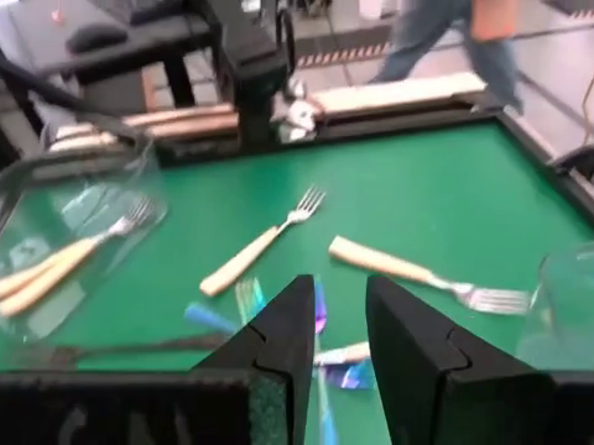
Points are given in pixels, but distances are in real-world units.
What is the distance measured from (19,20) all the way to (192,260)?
92.0 centimetres

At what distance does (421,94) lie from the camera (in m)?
0.677

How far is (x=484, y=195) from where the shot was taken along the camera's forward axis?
51.0 cm

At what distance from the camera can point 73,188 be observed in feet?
1.945

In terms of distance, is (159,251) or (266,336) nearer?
(266,336)

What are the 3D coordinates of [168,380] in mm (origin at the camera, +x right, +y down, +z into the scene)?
(-11, 14, 35)

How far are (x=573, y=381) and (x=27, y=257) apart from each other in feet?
1.922

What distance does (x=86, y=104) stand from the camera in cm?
52.6

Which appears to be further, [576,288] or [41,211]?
[41,211]

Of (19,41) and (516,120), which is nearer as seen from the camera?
(516,120)

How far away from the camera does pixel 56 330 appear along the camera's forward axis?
16.28 inches

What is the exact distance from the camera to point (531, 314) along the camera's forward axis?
0.381 m

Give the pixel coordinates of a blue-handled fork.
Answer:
(321,300)

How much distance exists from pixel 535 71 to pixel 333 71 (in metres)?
1.358

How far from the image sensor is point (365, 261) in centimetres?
43.8

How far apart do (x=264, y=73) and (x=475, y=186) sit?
0.313 metres

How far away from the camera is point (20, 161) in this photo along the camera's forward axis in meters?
0.570

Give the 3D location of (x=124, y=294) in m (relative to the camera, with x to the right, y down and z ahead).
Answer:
(-0.191, 0.080, 0.440)
